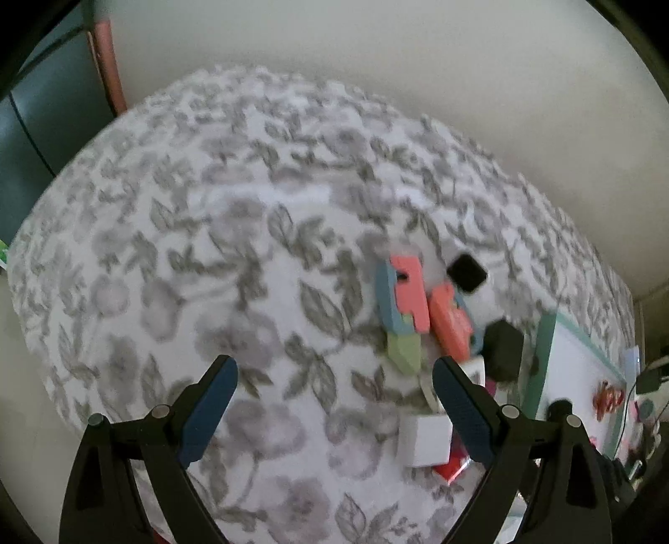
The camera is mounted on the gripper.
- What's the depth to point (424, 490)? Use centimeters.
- Somewhere near 16.3 cm.
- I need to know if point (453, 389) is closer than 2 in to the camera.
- no
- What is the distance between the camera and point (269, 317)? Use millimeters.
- 209 mm or so.
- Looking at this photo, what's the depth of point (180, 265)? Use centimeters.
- About 21.6 cm.
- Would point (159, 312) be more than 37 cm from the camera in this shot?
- no
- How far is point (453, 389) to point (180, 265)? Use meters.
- Estimated: 0.241 m.
